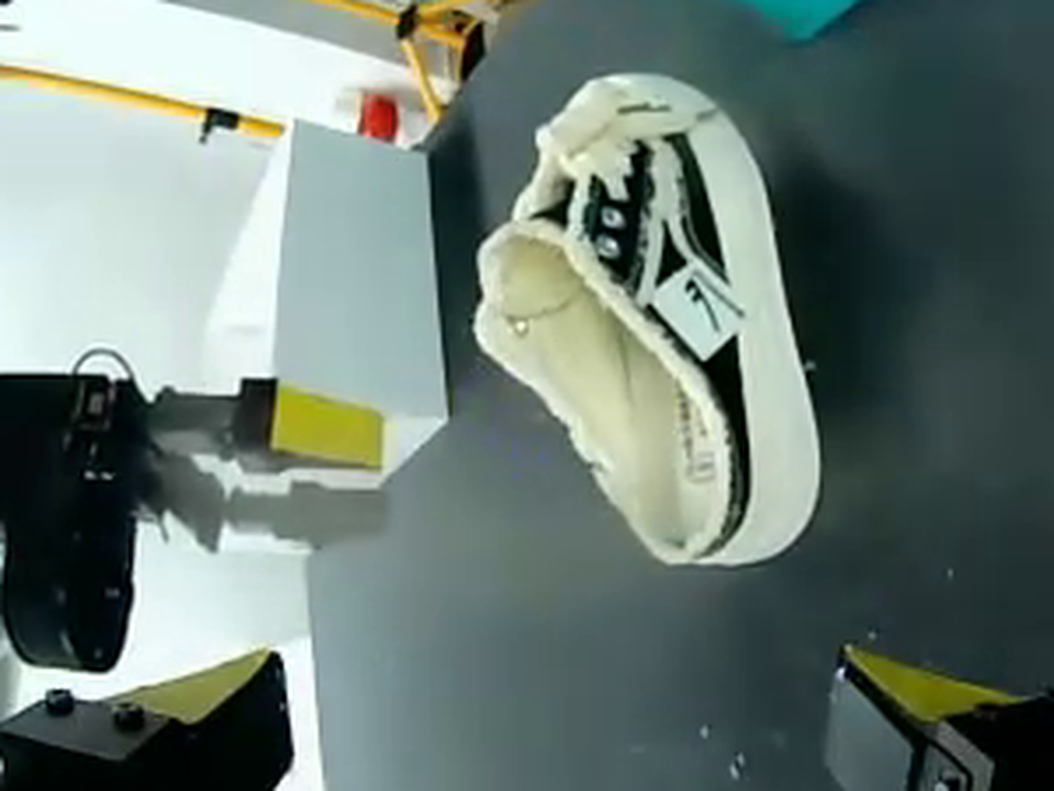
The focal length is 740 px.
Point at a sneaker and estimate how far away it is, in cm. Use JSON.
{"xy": [656, 327], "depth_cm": 27.4}
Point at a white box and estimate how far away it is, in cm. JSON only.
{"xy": [358, 309], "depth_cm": 56.4}
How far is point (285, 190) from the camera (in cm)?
57.4
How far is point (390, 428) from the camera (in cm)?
56.7
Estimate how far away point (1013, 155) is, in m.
0.224
